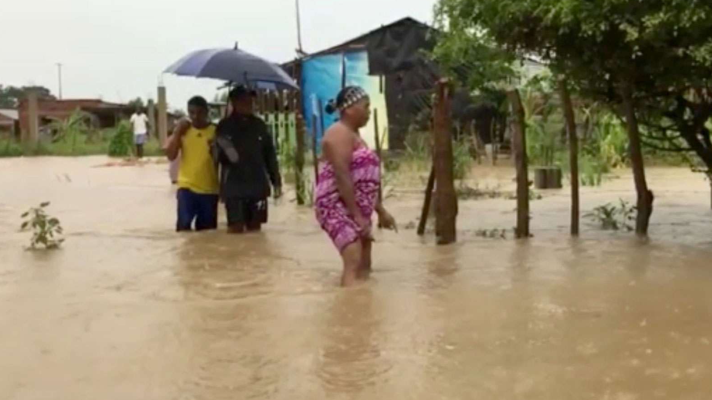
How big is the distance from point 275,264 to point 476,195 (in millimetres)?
6609

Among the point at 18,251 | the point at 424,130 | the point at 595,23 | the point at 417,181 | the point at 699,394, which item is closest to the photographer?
the point at 699,394

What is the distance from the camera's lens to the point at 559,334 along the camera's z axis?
5536 millimetres

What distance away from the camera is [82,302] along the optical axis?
6769 mm

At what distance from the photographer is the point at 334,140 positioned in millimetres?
6901

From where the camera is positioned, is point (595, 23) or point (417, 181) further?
point (417, 181)

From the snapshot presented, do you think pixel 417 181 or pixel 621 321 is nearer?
pixel 621 321

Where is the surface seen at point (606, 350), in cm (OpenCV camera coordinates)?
(118, 71, 517)

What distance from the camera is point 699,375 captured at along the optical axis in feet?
15.5

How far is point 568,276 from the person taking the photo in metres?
7.50

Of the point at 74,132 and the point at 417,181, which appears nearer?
the point at 417,181

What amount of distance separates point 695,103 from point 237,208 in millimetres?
4217

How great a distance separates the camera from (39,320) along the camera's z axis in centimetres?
615

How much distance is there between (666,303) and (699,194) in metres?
8.51

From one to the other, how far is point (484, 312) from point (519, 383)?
1.61 meters

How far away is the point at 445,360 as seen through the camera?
199 inches

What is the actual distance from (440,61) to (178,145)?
9.04ft

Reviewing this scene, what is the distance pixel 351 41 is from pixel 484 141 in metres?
3.92

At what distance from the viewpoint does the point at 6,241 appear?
33.2ft

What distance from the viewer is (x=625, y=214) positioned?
35.4 feet

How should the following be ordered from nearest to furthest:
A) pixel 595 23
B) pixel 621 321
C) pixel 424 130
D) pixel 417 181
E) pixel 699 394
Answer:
pixel 699 394, pixel 621 321, pixel 595 23, pixel 417 181, pixel 424 130

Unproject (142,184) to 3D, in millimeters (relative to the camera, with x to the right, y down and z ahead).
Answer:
(-3652, -259, 18432)

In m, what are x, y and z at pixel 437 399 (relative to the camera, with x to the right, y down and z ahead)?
(0.33, 0.81, 4.40)
